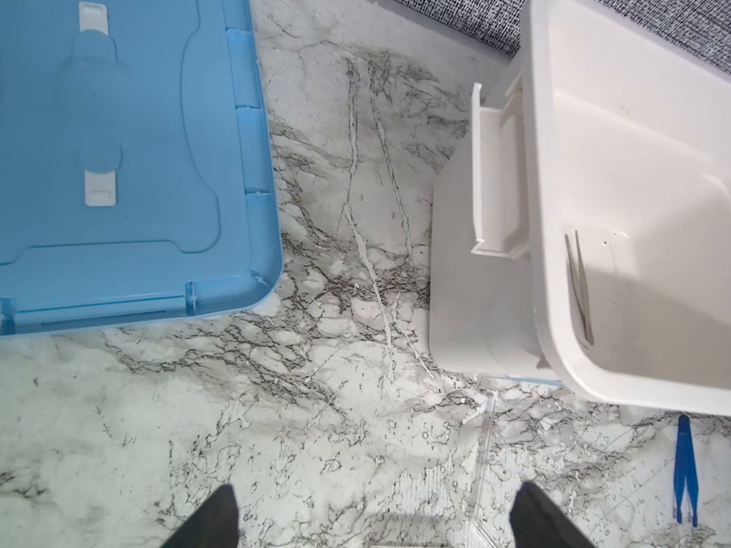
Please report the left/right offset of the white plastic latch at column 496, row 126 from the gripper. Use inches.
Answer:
Best guess: 3.1 inches to the right.
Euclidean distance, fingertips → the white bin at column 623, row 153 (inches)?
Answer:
Something like 15.0 inches.
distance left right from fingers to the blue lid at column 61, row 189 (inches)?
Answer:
Probably 8.6 inches to the left.
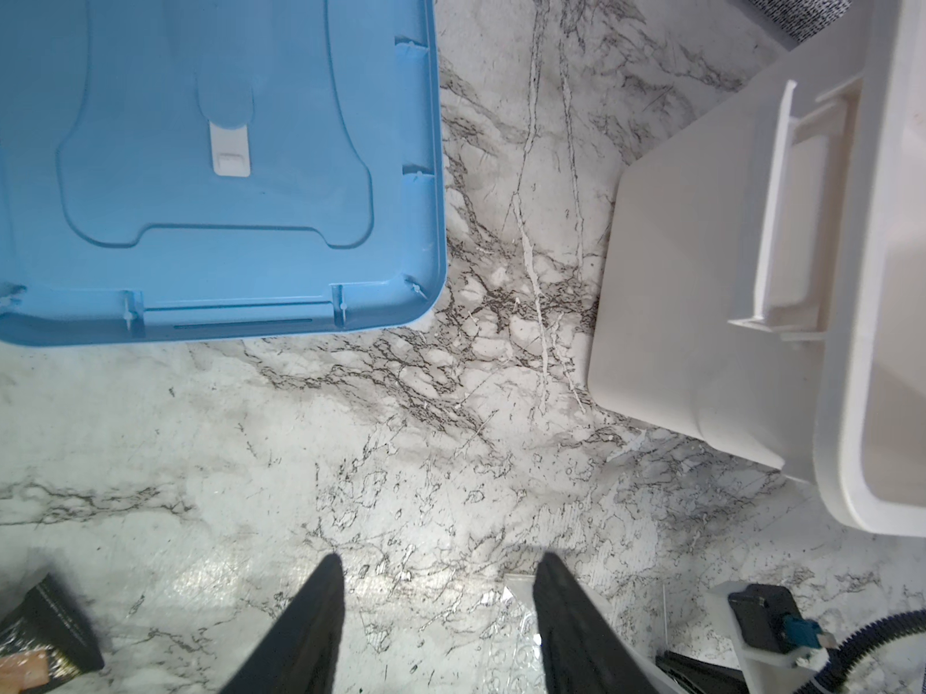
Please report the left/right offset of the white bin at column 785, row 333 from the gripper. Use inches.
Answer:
Best guess: 6.0 inches to the right.
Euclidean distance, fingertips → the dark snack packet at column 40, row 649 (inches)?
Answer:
Something like 8.7 inches.
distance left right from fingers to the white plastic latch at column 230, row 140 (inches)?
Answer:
Probably 4.4 inches to the left.
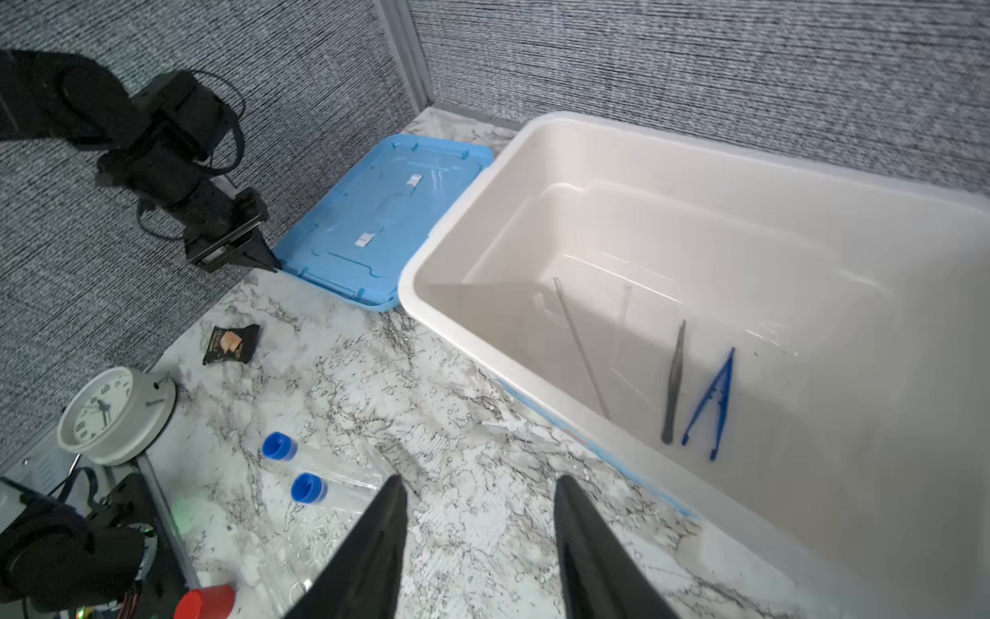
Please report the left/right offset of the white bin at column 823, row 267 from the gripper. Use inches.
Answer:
Best guess: 10.8 inches to the right.
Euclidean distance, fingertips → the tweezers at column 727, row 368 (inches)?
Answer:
Something like 13.6 inches.
